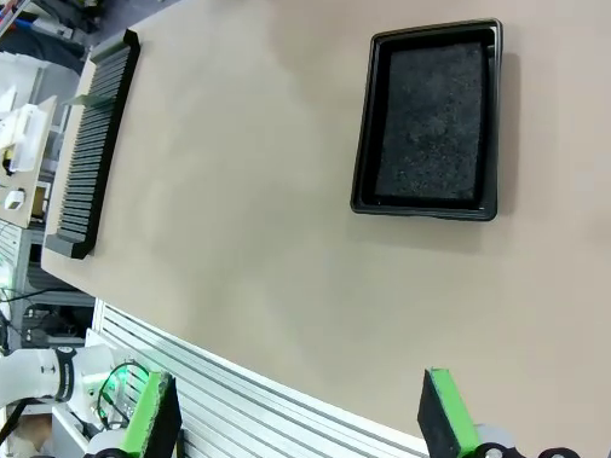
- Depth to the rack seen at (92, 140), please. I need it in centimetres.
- Approximately 82.6 centimetres
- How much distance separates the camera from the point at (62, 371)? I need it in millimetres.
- Approximately 828 millimetres
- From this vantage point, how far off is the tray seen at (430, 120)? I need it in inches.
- Approximately 15.3 inches
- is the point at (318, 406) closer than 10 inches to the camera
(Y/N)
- N
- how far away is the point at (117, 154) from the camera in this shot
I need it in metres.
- Approximately 0.788 metres
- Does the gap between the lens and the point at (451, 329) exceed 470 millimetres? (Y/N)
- N
